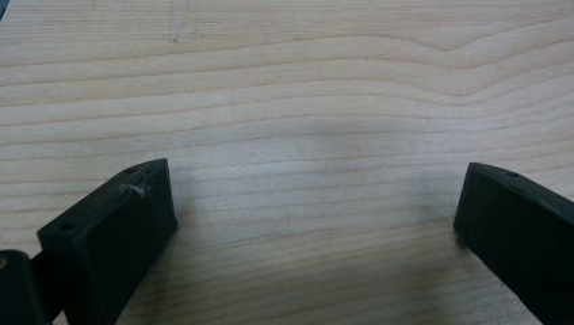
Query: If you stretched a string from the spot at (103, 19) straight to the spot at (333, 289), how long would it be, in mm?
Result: About 154mm
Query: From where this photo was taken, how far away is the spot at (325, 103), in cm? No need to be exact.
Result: About 12cm
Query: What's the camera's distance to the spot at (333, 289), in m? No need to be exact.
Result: About 0.09m
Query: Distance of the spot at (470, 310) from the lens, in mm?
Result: About 86mm
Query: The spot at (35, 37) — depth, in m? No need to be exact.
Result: About 0.13m
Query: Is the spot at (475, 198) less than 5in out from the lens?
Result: Yes
